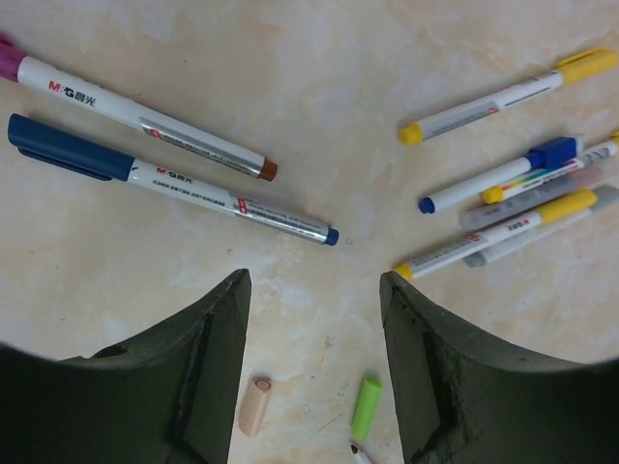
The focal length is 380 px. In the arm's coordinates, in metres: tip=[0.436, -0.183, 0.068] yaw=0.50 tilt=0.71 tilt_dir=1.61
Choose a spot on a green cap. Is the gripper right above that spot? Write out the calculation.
Green cap: at (366, 408)
Where the gripper would land: (284, 248)
Offset right in the picture: about 0.048 m
Offset up in the picture: about -0.110 m
Picture right, in the arm's axes = (cos(yaw), sin(yaw)) = (cos(0.50), sin(0.50)) = (0.878, 0.479)
Picture up, in the arm's axes = (-sin(yaw), cos(yaw)) = (-0.479, 0.878)
Move = offset right * picture right + offset up * picture up = 0.048 * (0.878, 0.479) + (-0.110) * (-0.479, 0.878) = (0.095, -0.074) m
New position = tip + move = (0.436, -0.183) + (0.095, -0.074) = (0.531, -0.257) m
Distance to move = sqrt(0.095^2 + (-0.074)^2) = 0.120 m
Lined up (within 0.02 m)? 0.120 >= 0.02, so no
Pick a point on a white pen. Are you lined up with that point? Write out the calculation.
White pen: at (594, 62)
Where the gripper would land: (284, 248)
Offset right in the picture: about 0.182 m
Offset up in the picture: about 0.095 m
Picture right, in the arm's axes = (cos(yaw), sin(yaw)) = (cos(0.50), sin(0.50)) = (0.878, 0.479)
Picture up, in the arm's axes = (-sin(yaw), cos(yaw)) = (-0.479, 0.878)
Move = offset right * picture right + offset up * picture up = 0.182 * (0.878, 0.479) + 0.095 * (-0.479, 0.878) = (0.114, 0.171) m
New position = tip + move = (0.436, -0.183) + (0.114, 0.171) = (0.550, -0.012) m
Distance to move = sqrt(0.114^2 + 0.171^2) = 0.206 m
Lined up (within 0.02 m)? 0.206 >= 0.02, so no
